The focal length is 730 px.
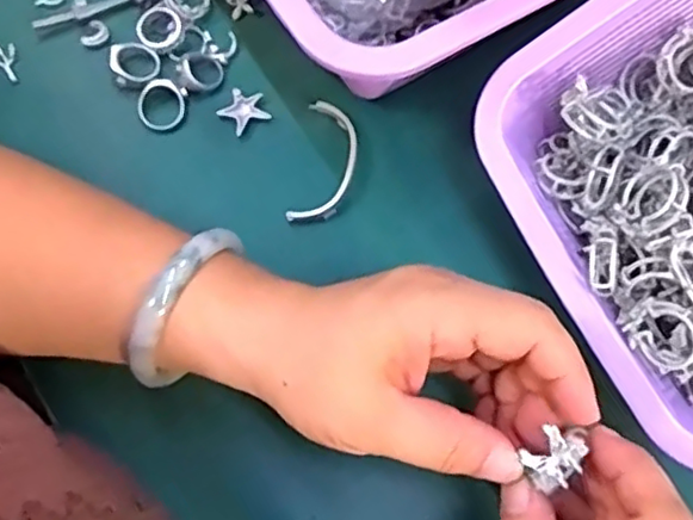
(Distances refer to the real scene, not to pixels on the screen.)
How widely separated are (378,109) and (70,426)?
0.21m

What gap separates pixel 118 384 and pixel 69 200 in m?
0.09

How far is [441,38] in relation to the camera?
30.0 centimetres

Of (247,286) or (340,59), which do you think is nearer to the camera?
(247,286)

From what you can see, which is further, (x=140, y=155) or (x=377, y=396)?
(x=140, y=155)

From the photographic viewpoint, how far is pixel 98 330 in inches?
11.31

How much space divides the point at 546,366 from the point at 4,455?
0.18m

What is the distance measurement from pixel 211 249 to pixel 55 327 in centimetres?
6.8

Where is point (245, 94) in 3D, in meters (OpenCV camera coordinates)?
(-0.052, -0.084, 0.375)

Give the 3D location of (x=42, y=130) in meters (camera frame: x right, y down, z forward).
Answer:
(-0.152, -0.065, 0.368)

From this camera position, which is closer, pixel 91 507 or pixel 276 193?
pixel 91 507

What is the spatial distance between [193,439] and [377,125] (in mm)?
175

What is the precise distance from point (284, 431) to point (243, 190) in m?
0.12

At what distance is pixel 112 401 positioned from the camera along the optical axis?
1.058 feet

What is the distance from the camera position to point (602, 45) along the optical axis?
319mm

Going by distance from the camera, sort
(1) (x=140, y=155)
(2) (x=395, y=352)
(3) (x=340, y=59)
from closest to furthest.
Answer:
(2) (x=395, y=352) → (3) (x=340, y=59) → (1) (x=140, y=155)

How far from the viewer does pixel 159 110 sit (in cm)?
37.0

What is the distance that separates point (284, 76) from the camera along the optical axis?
0.38 m

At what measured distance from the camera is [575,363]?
0.786 ft

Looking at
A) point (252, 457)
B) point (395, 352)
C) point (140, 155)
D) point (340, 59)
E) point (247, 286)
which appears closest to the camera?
point (395, 352)

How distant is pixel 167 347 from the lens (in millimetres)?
271

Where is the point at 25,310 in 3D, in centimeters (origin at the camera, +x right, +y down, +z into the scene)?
(-12.1, 1.9, 27.9)

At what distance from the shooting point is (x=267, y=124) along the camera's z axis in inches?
14.67
